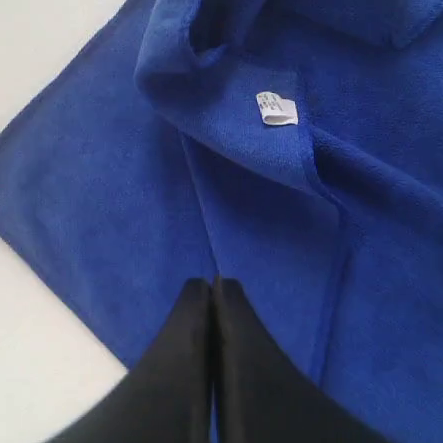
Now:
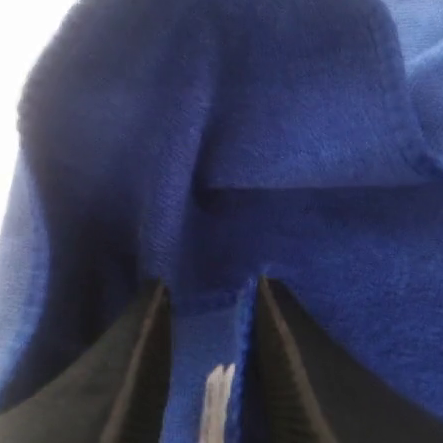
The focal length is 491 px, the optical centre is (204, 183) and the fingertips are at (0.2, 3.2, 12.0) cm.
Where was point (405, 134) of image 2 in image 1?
[389, 20]
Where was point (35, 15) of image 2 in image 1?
out of view
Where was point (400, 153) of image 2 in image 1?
[382, 28]
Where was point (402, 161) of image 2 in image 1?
[380, 32]
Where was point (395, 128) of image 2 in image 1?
[386, 15]
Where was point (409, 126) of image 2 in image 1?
[392, 17]
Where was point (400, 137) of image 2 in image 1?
[386, 21]
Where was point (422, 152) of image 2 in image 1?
[390, 32]
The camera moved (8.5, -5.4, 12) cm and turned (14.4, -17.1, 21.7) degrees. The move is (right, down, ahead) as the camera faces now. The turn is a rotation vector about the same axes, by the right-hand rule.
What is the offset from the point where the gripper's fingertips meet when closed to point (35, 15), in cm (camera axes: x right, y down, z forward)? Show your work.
Match in image 1: out of view, so can't triangulate
Depth by eye: about 29.5 cm
Right of the camera: about -10.0 cm
Down from the camera: about -10.0 cm
Offset = (right, down, depth) - fingertips = (-10.0, -10.0, 29.5) - (0.2, 3.2, 12.0) = (-10.2, -13.2, 17.5) cm
Between the fingers? no
